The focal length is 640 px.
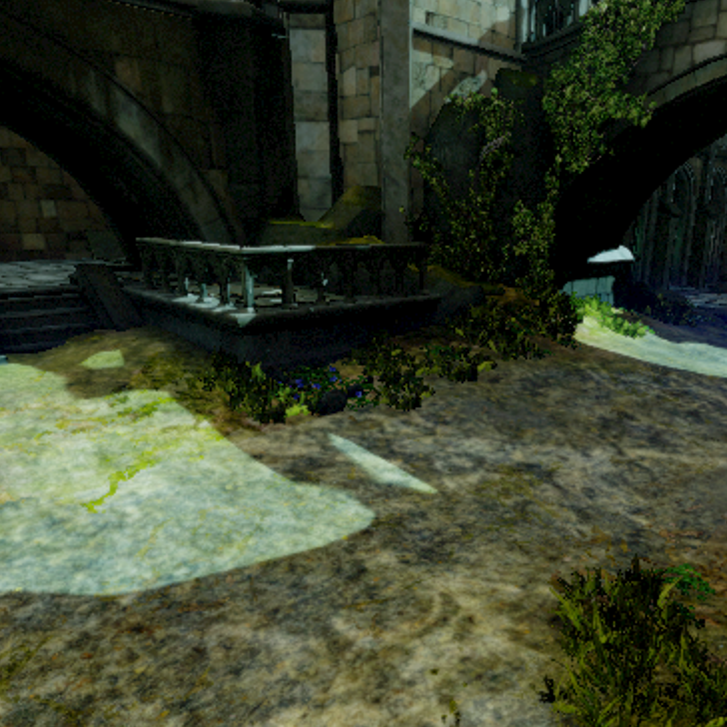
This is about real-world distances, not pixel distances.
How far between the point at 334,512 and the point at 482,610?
2168mm

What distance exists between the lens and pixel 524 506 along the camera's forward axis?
6.47 metres

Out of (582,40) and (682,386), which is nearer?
(682,386)

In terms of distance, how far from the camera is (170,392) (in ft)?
30.7

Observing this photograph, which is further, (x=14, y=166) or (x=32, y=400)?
(x=14, y=166)

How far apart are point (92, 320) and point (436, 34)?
843 cm

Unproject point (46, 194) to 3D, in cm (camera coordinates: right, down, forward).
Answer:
(-822, -435, 1905)

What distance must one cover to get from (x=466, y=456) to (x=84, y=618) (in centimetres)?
439

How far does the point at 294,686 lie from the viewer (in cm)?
389

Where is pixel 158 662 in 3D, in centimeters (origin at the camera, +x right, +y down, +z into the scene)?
(-133, 201, 432)

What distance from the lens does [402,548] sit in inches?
222

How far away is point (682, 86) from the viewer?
1184 cm

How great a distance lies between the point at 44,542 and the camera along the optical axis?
228 inches

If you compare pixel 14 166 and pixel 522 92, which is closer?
pixel 522 92

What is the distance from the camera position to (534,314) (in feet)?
40.9

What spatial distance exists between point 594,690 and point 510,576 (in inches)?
68.0

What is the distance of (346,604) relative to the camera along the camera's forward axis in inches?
187

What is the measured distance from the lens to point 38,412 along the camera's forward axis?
28.9 feet

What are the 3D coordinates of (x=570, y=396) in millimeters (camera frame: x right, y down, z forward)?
(3201, 526, 9438)

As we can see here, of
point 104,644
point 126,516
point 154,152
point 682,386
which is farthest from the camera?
point 154,152

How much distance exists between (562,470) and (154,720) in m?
5.08

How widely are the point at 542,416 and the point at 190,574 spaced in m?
5.31

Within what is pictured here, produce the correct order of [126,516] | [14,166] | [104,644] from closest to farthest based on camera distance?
[104,644] < [126,516] < [14,166]
